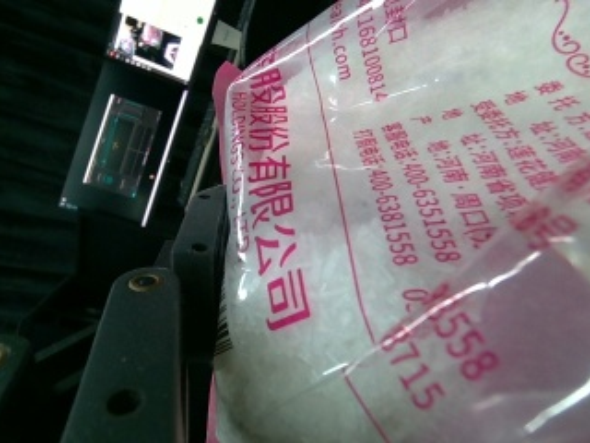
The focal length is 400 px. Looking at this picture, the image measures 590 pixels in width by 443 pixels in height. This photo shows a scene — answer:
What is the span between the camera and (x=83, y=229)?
4.922 feet

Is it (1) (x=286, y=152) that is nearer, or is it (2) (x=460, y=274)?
(2) (x=460, y=274)

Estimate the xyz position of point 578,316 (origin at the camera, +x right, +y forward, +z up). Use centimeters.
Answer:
(4.7, 7.0, -1.6)

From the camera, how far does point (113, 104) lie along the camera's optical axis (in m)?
1.426

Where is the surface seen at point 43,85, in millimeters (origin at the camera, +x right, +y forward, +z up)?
(-1042, 1561, 563)

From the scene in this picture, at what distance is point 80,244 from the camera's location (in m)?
1.535

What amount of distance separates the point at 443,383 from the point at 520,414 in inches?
0.47

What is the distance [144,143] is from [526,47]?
4.963ft

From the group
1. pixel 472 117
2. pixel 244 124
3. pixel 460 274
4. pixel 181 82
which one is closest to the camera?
pixel 460 274

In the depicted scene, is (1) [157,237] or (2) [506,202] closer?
(2) [506,202]

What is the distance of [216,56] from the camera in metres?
1.474

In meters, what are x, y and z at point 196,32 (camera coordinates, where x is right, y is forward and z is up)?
(-0.362, 1.429, 0.692)

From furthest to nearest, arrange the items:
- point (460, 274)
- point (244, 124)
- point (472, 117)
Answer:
point (244, 124), point (472, 117), point (460, 274)

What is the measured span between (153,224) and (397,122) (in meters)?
1.529

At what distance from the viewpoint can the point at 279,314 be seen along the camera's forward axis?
3.29 inches

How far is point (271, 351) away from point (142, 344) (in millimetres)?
29

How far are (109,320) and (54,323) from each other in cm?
163.7

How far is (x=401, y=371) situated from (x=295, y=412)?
0.021 meters

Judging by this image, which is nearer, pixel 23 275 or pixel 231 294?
pixel 231 294

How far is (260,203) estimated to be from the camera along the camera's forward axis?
0.098 metres

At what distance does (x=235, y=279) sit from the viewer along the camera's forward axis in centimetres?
8.9

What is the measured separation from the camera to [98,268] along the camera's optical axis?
159.4 centimetres

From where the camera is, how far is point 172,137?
1.481 m
